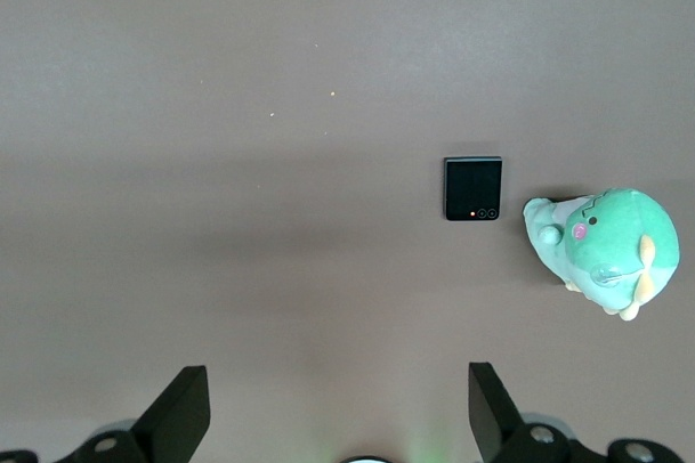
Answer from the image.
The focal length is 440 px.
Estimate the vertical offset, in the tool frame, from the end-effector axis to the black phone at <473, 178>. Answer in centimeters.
You'd move 5.5 centimeters up.
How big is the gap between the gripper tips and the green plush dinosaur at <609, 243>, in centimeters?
Around 35.3 centimeters, I'd say.
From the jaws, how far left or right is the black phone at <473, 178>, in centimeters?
Just about 15.0 centimeters to the right.
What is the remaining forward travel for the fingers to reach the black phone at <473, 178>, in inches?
That'd be 16.4 inches.
